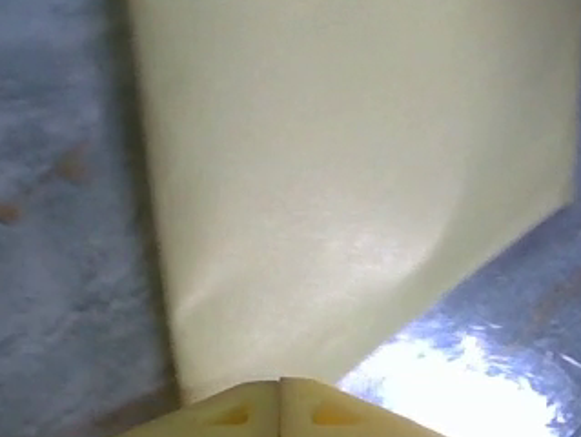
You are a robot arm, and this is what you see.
* **the point at x=443, y=19 observed depth:** 104 millimetres
* **closer to viewer the point at x=368, y=141 vs the point at x=193, y=51:** the point at x=193, y=51
* **the paper near x=346, y=42 depth from viewpoint:** 91 millimetres
* **the point at x=277, y=137 distance from lens:** 90 millimetres
* **the point at x=248, y=275 camera depth:** 97 millimetres
* **the point at x=339, y=235 distance from viewpoint:** 109 millimetres
* **estimated 3D distance, the point at x=368, y=141 to the paper near x=346, y=42:** 17 millimetres
